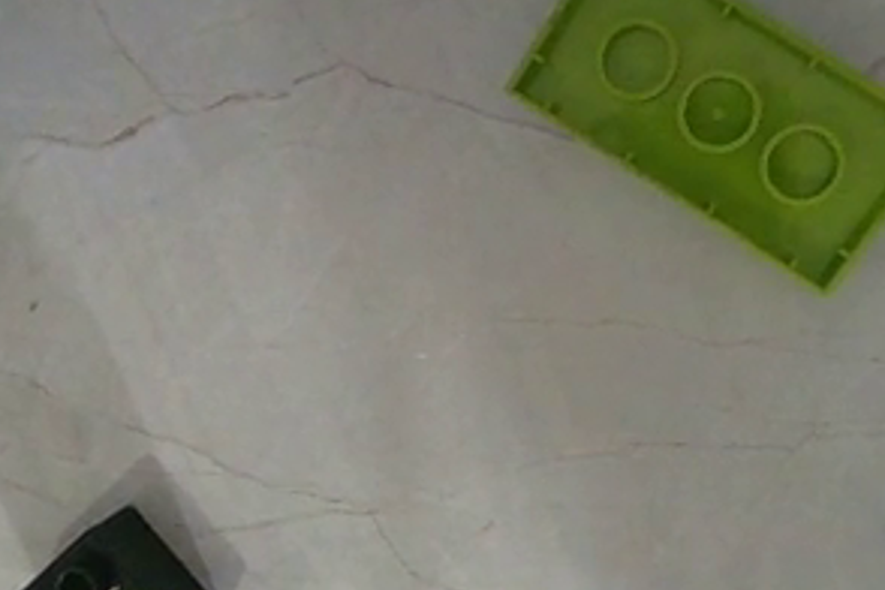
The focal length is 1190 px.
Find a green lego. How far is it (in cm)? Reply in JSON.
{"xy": [726, 103], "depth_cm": 19.5}
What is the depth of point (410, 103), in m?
0.217
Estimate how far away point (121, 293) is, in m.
0.241
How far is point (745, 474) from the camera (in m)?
0.216
